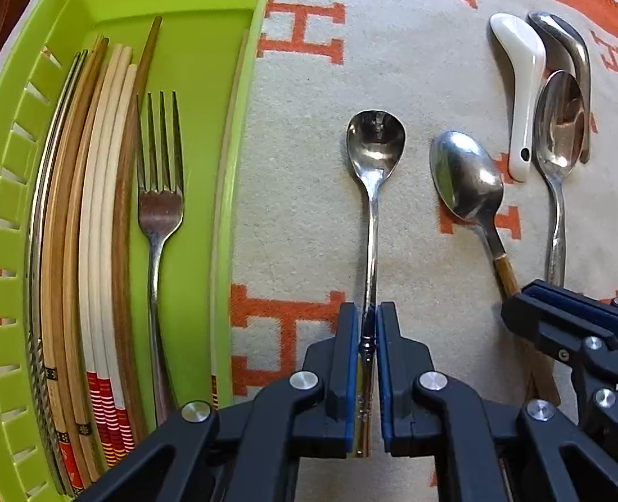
> Find the real distance, not the image one, between the white ceramic spoon near column 521, row 70 and the big steel spoon near column 558, row 126.
About 3.7 cm.
> For this image, is the camera closer to the fork near column 158, row 206 or not, when compared with the orange-lettered cloth near column 390, row 32?
yes
> Less than 8 cm between the lens and the white ceramic spoon near column 521, row 70?
no
> How far away does the short steel spoon near column 576, row 49 sit from the point where this was shot?
Roughly 13.8 cm.
> Estimate the real-world distance between the surface at column 237, row 274 and the small steel spoon near column 375, row 141.
Looks like 7.9 cm.
> For this image, determine the depth of the wood-handled spoon near column 466, row 182.
13.5 cm, roughly.
> From where this photo was taken, how far away is the surface at column 598, row 96?
16.3 cm.
